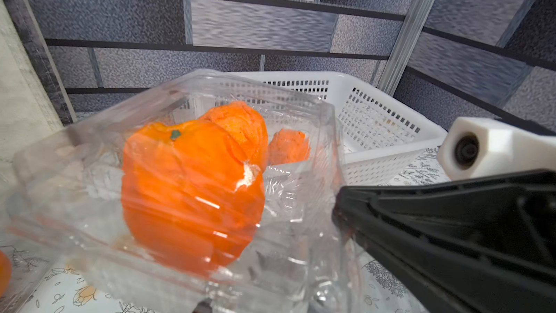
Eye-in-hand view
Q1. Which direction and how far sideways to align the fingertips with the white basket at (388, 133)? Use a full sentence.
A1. Seen from the wrist camera, the white basket at (388, 133) is offset from the fingertips by 23.4 cm to the right.

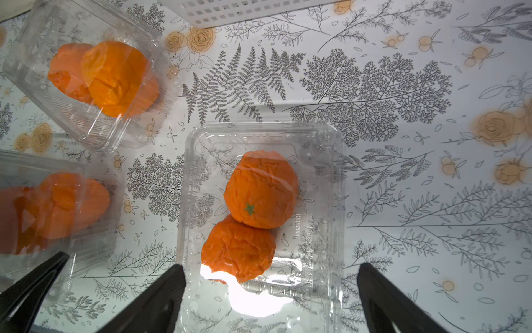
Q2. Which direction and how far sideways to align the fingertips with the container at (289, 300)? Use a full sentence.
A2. Seen from the wrist camera, the container at (289, 300) is offset from the fingertips by 2.1 cm to the right.

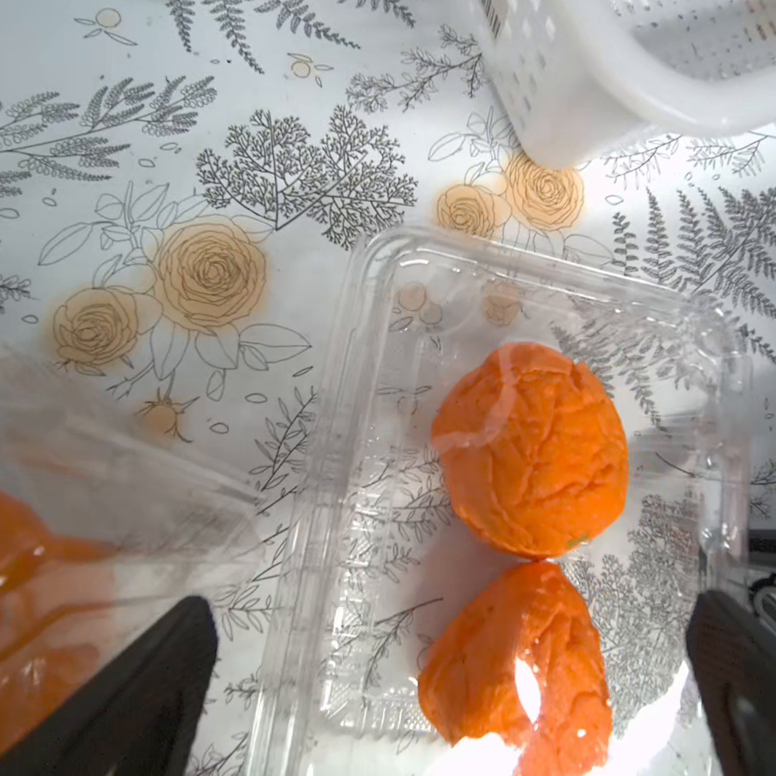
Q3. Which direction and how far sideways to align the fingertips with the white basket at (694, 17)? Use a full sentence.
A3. Seen from the wrist camera, the white basket at (694, 17) is offset from the fingertips by 13.2 cm to the right.

